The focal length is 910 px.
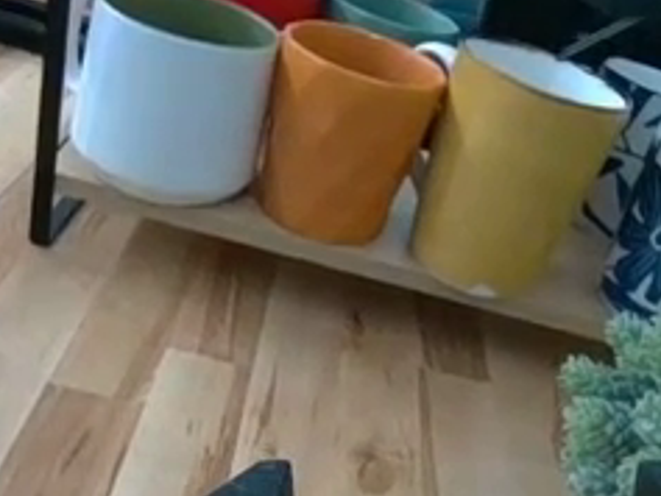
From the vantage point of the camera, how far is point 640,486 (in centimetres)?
10.2

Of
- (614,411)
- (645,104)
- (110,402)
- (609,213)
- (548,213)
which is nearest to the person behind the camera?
(614,411)

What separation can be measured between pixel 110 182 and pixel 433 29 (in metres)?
0.22

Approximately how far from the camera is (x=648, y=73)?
572 millimetres

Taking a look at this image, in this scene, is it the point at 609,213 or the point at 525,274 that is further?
the point at 609,213

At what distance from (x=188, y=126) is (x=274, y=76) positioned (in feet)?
0.18

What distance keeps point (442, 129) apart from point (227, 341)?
16.1 centimetres

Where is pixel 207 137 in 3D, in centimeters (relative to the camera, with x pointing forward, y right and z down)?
(47.4, -6.1, -5.5)

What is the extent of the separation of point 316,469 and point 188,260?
179 mm

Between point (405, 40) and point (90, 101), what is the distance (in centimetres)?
18.5

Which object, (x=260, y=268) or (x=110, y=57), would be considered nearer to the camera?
(x=110, y=57)

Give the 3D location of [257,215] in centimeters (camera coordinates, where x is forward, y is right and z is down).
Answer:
(50.6, -3.9, -1.6)

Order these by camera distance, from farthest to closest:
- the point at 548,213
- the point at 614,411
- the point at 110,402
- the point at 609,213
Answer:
1. the point at 609,213
2. the point at 548,213
3. the point at 110,402
4. the point at 614,411

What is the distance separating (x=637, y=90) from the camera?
0.54m

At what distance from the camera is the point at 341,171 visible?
1.575ft

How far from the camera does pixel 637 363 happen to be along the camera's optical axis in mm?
350

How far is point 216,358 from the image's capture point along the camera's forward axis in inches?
18.16

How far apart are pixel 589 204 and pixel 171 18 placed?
287 millimetres

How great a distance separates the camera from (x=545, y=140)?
46.0cm

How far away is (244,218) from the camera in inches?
19.78

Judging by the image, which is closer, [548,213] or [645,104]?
[548,213]

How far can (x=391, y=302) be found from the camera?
56.4 centimetres

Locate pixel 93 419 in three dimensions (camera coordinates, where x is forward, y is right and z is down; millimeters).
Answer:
(397, -103, 76)
